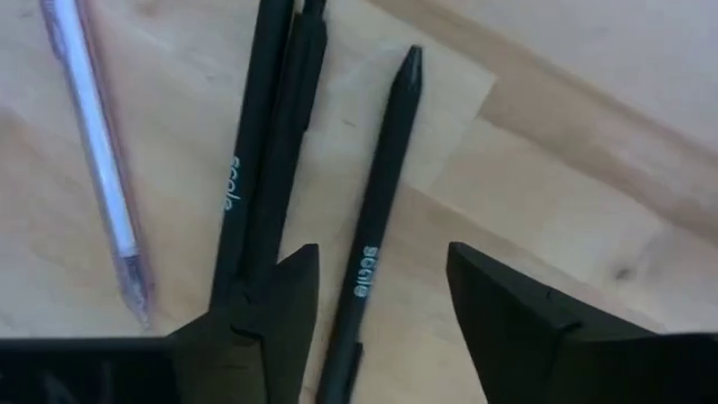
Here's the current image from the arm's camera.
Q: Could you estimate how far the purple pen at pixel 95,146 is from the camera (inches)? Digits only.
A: 4.7
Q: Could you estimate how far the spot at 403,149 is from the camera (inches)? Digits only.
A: 4.5
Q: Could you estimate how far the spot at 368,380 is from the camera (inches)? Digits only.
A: 5.4
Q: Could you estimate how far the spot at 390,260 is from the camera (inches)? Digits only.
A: 5.0
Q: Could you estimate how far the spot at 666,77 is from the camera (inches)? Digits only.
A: 4.3
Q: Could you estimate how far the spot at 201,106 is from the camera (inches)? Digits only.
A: 4.6
